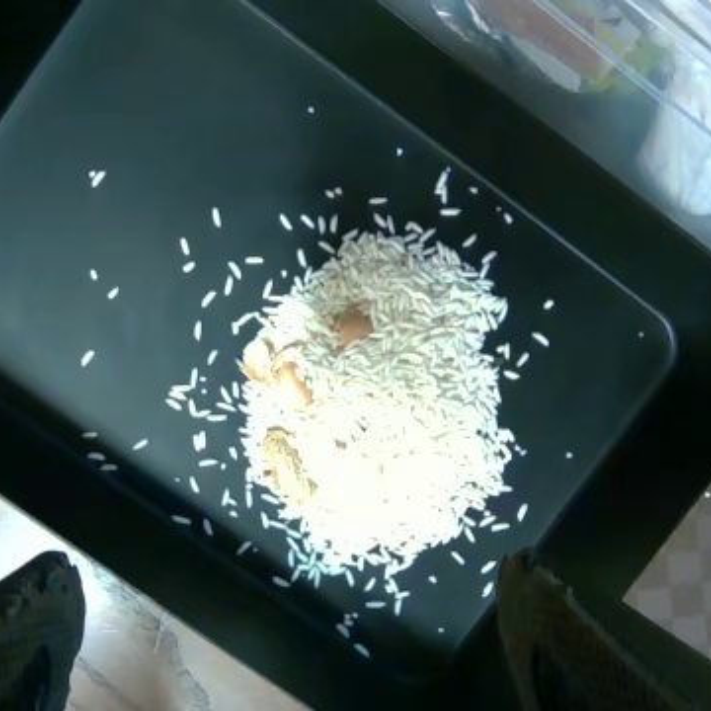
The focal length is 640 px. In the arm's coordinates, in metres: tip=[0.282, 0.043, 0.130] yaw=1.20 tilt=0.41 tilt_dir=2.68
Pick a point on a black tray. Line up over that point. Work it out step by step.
Black tray: at (24, 236)
Spot straight below the gripper: (267, 435)
Error right in the image ≈ -0.086 m
Error up in the image ≈ 0.070 m
Image right, in the arm's axes = (cos(yaw), sin(yaw)) = (cos(1.20), sin(1.20)) = (0.362, 0.932)
Image up, in the arm's axes = (-sin(yaw), cos(yaw)) = (-0.932, 0.362)
Move = error right × image right + error up × image up = -0.086 × (0.362, 0.932) + 0.070 × (-0.932, 0.362) = (-0.096, -0.055) m
New position = tip + move = (0.282, 0.043) + (-0.096, -0.055) = (0.186, -0.012) m
Distance to move = √((-0.096)² + (-0.055)²) = 0.111 m
Lined up before moving (within 0.02 m)? 0.111 ≥ 0.02, so no
